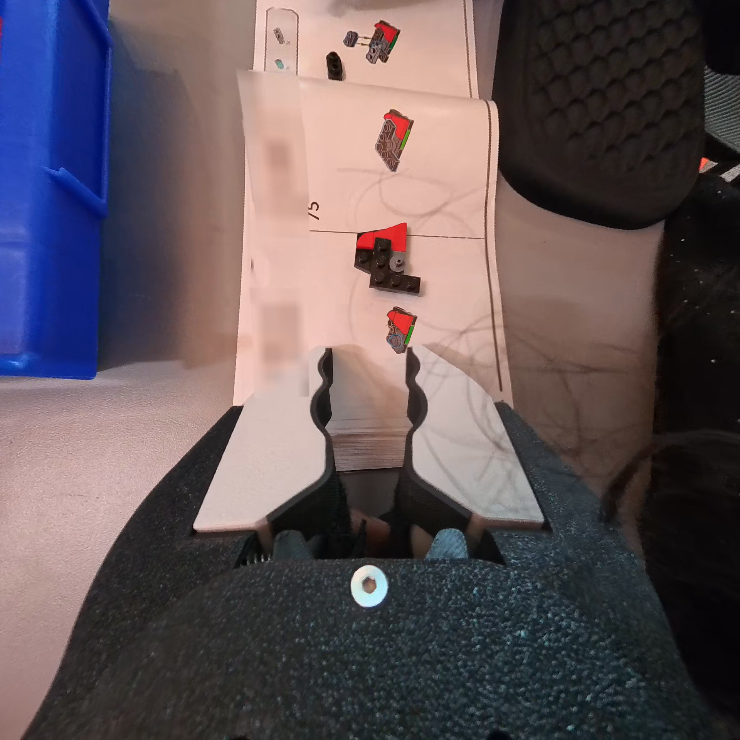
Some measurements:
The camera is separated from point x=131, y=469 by 13.0 cm.
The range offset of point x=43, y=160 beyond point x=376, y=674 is 5.2 cm.
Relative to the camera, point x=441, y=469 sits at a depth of 7.3 cm.
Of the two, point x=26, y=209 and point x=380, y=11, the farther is point x=380, y=11.
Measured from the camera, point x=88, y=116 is 11.3 cm away.
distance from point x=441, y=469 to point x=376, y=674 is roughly 4.0 cm
